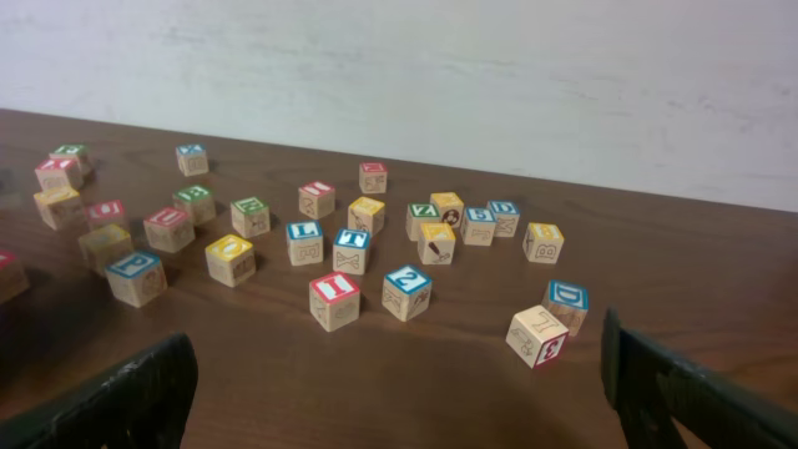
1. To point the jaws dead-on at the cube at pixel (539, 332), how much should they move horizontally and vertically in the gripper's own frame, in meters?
You'd move 0.105 meters to the right and 0.125 meters down.
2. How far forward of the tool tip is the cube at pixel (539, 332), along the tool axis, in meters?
0.166 meters in the pointing direction.
